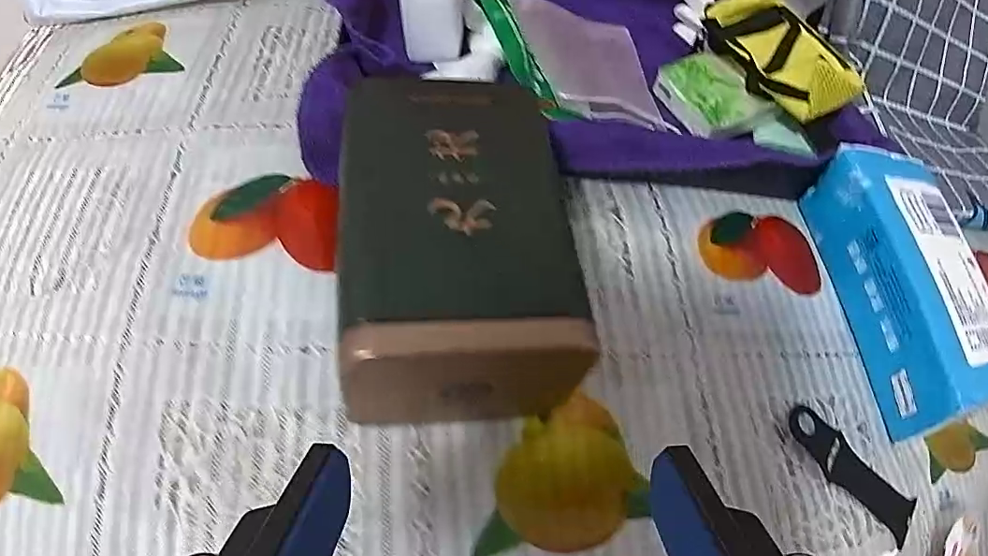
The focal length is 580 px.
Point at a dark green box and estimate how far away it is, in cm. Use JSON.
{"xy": [459, 239], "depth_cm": 17.8}
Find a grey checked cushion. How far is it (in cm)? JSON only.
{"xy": [922, 14], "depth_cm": 34.8}
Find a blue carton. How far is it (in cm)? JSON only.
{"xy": [908, 295], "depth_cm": 22.9}
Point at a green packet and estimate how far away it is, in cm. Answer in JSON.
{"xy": [712, 94], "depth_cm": 30.1}
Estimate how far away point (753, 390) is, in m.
0.245
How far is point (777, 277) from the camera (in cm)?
28.2
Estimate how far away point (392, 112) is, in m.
0.201
